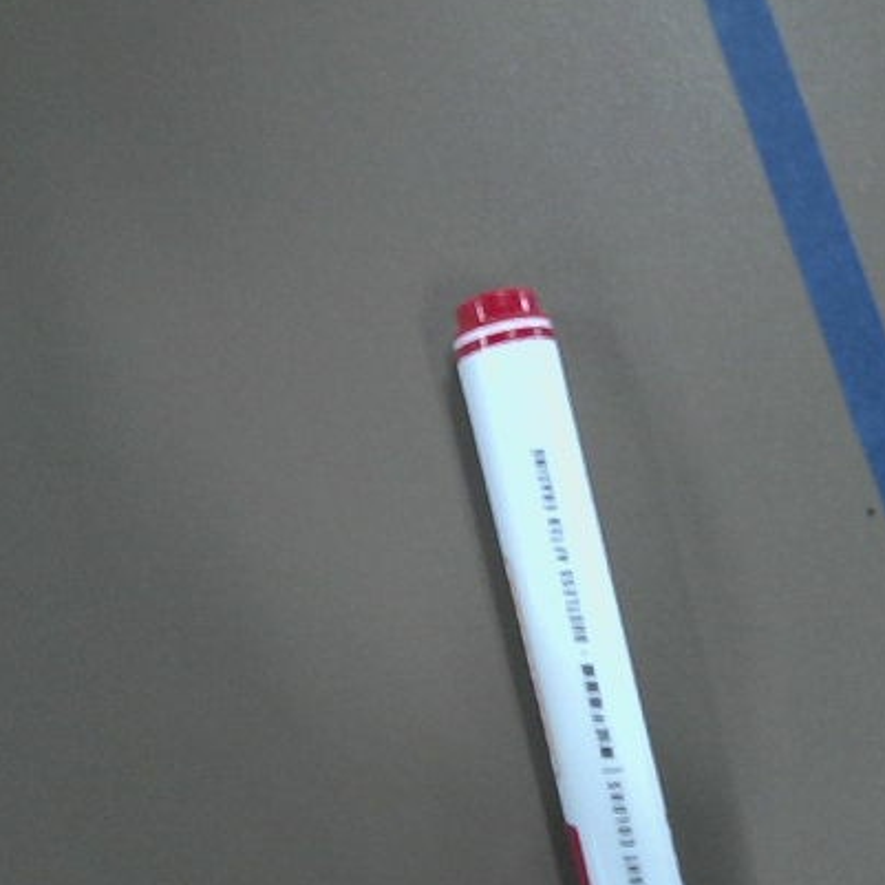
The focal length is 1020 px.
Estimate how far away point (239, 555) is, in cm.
16.7
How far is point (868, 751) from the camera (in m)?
0.167
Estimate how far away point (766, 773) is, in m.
0.166
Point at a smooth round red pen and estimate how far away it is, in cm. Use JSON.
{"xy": [579, 713], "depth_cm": 15.1}
